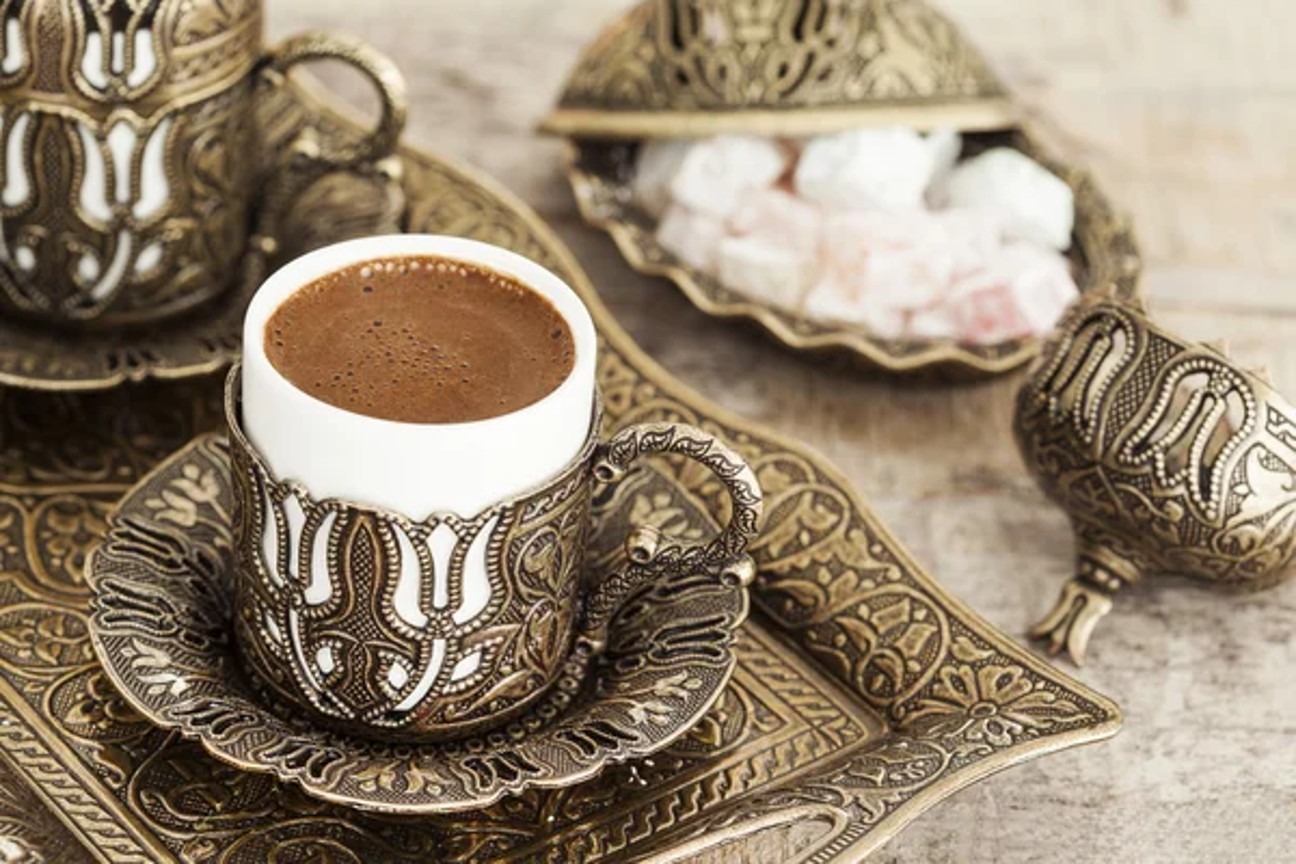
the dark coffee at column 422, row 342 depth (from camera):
0.47 m
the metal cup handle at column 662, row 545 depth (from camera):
0.47 m
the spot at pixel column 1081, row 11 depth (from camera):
0.79 m
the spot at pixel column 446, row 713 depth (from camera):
0.47 m
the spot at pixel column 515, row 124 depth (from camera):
0.70 m
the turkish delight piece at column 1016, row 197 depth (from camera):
0.61 m
